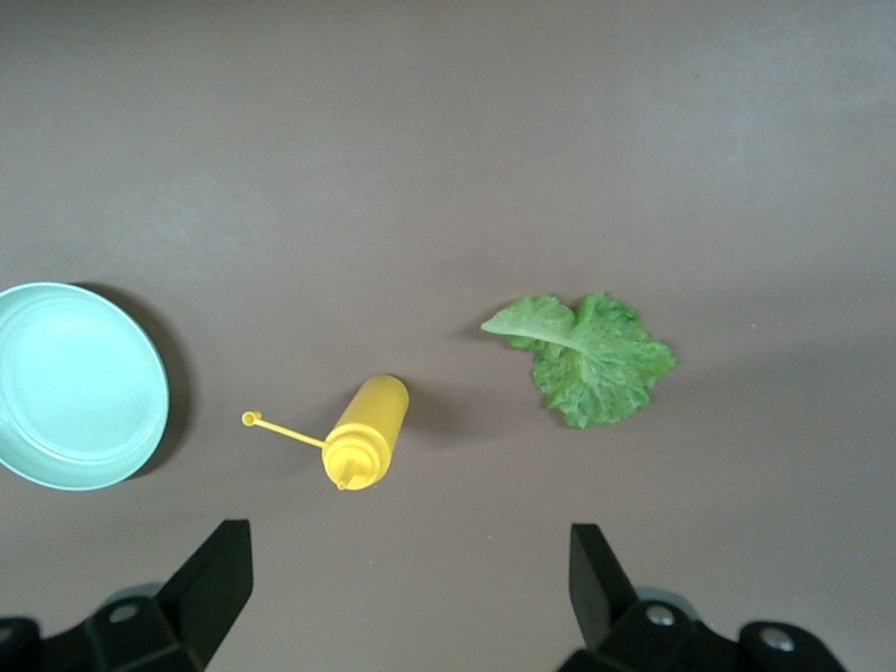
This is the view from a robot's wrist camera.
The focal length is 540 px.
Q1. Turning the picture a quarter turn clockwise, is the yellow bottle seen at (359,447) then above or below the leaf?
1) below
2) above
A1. 2

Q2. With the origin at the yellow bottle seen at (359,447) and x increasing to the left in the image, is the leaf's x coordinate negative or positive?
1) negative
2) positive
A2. 1

